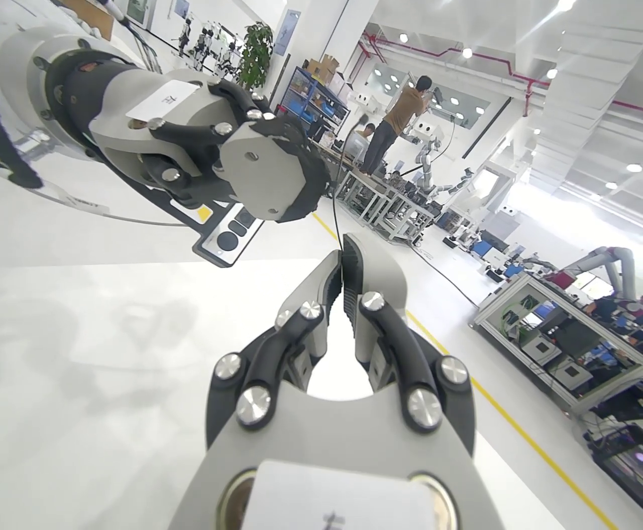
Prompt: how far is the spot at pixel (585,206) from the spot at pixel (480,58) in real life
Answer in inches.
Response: About 157.9 inches.

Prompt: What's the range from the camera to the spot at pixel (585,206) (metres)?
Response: 5.027 metres from the camera.

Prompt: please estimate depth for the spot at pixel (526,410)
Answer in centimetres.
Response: I'd estimate 201.8 centimetres.

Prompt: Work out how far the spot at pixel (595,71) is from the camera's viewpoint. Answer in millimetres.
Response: Its depth is about 3104 millimetres.

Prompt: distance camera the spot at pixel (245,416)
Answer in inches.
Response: It's about 2.0 inches away.

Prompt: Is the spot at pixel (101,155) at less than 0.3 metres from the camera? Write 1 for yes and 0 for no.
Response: 1

